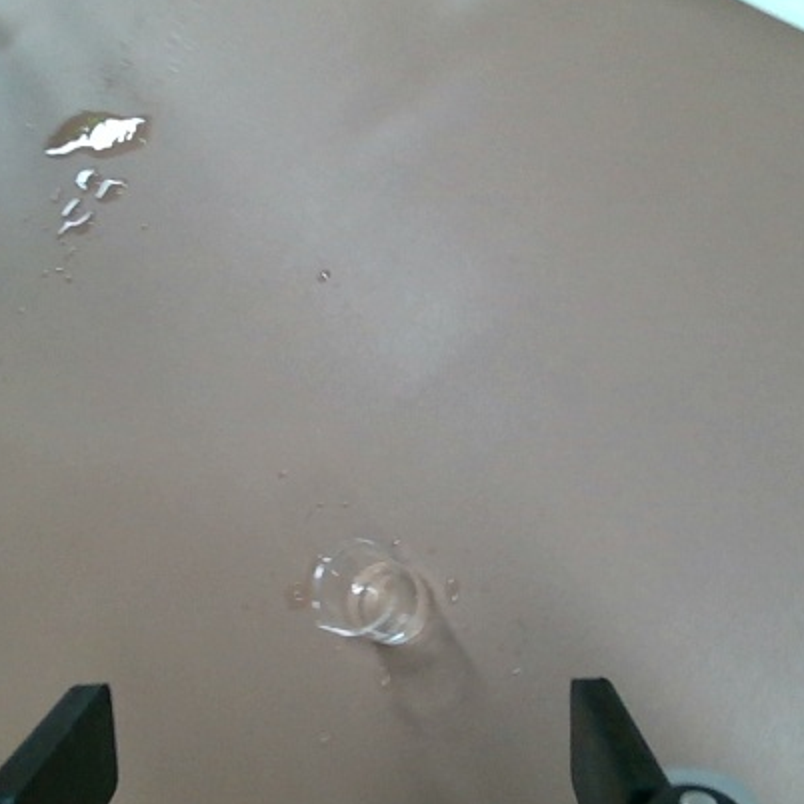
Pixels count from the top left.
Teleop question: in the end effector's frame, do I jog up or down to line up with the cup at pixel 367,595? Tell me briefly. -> You'd move down.
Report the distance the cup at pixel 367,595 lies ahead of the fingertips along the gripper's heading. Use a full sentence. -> The fingertips would draw level with the cup at pixel 367,595 after a forward move of 0.290 m.
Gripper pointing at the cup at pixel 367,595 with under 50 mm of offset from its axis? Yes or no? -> no
